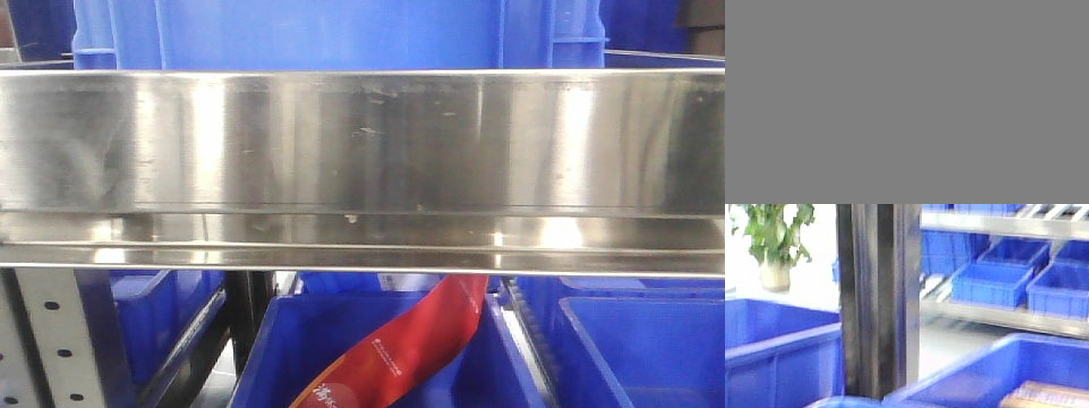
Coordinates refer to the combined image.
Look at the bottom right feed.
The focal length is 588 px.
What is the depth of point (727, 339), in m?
1.119
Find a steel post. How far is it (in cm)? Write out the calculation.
Pixel: (876, 258)
Opposite edges: (838, 255), (919, 251)
Apparent span = sqrt((919 - 838)^2 + (255 - 251)^2) = 81 px
Actual span ≈ 12.1 cm
Depth = focal length * actual span / apparent span = 588 * 12.1 / 81 = 87.8 cm
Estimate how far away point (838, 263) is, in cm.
84.1
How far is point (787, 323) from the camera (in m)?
1.107
